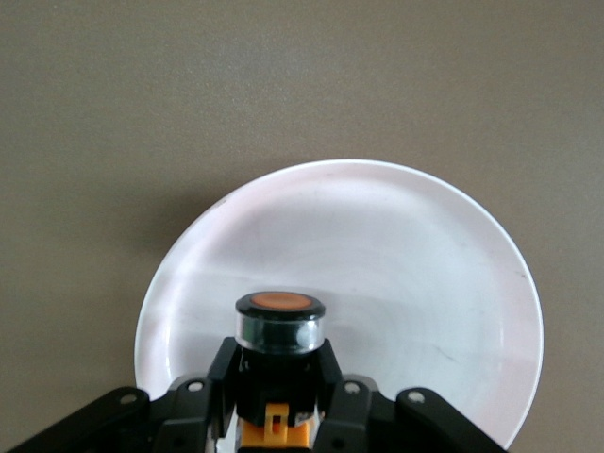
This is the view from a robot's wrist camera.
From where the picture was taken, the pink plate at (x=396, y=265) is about 17.3 centimetres away.
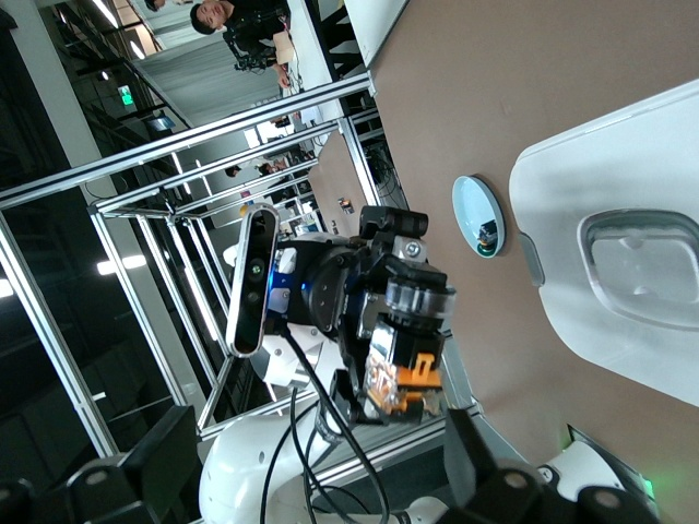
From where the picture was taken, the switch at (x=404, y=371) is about 20.2 centimetres away.
